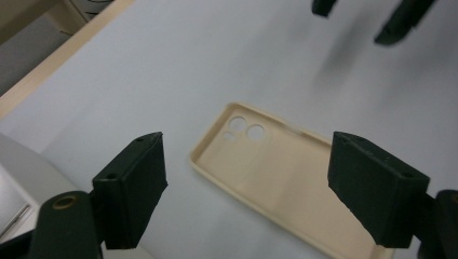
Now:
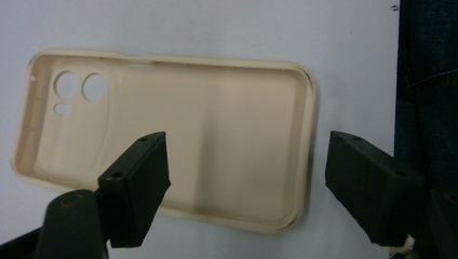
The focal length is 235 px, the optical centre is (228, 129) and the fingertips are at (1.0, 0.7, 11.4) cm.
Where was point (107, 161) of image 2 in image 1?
[247, 178]
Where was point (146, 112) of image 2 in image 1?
[285, 161]
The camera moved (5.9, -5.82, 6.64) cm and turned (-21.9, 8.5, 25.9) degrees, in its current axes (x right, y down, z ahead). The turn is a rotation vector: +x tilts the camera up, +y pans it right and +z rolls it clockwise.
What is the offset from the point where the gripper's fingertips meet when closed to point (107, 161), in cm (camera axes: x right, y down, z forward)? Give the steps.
Same point in image 1: (247, 178)
Lens distortion: small
With the camera's turn undone = (247, 178) rotated by (21.9, -8.5, -25.9) degrees = (212, 85)
Shift in x = 212 − 107 = 105 px
Pixels from centre = 212 − 228 = -16 px
Depth = (focal length × move right − pixels from centre × move ahead) ÷ shift = (235 × 5.9 − (-16) × 6.64) ÷ 105 = (1386.5 − (-106.24)) ÷ 105 = 1492.74 ÷ 105 = 14.2 cm
Right of the camera = (x − centre x) × depth ÷ focal length = (107 − 228) × 14.2 ÷ 235 = -7.3 cm
Down from the camera = (y − centre y) × depth ÷ focal length = (161 − 129) × 14.2 ÷ 235 = 1.9 cm
From the fingertips = (right, down, depth) − fingertips = (-7.3, 1.9, 14.2) − (1.0, 0.7, 11.4) = (-8.3, 1.2, 2.8) cm
Would closing now pinch that exact spot? no
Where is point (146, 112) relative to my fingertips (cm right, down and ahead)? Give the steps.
Same point in image 1: (285, 161)
Lens distortion: small
With the camera's turn undone = (285, 161) rotated by (21.9, -8.5, -25.9) degrees = (239, 52)
Shift in x = 239 − 146 = 93 px
Pixels from centre = 239 − 228 = 11 px
Depth = (focal length × move right − pixels from centre × move ahead) ÷ shift = (235 × 5.9 − 11 × 6.64) ÷ 93 = (1386.5 − 73.04) ÷ 93 = 1313.46 ÷ 93 = 14.1 cm
Right of the camera = (x − centre x) × depth ÷ focal length = (146 − 228) × 14.1 ÷ 235 = -4.9 cm
Down from the camera = (y − centre y) × depth ÷ focal length = (112 − 129) × 14.1 ÷ 235 = -1.0 cm
From the fingertips = (right, down, depth) − fingertips = (-4.9, -1.0, 14.1) − (1.0, 0.7, 11.4) = (-5.9, -1.7, 2.7) cm
Would closing now pinch that exact spot? no
